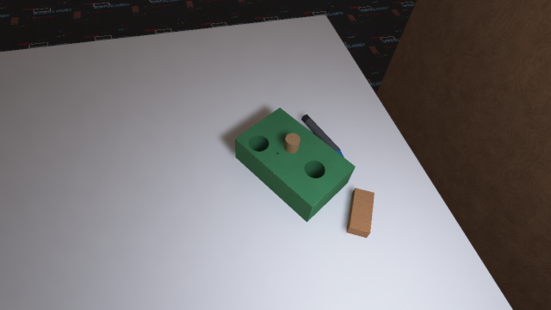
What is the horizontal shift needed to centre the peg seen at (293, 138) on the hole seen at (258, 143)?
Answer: 63 mm.
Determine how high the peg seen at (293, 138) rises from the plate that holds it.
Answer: 27 mm.
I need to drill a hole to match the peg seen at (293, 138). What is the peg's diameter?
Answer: 28 mm.
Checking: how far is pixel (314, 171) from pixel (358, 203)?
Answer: 104 mm.
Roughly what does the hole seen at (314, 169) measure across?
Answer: 39 mm.
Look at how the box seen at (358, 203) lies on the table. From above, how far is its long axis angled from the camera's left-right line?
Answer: 76 deg.
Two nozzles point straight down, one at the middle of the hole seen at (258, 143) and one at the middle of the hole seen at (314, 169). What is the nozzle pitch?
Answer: 119 mm.
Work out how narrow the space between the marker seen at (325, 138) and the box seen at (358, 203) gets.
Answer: 71 mm.
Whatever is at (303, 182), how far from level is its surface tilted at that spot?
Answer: 0 deg.
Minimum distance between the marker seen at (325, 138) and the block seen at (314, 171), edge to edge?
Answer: 30 mm.
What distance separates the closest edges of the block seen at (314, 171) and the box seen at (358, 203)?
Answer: 21 mm.
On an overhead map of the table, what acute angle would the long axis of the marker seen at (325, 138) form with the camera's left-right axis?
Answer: 55 deg.
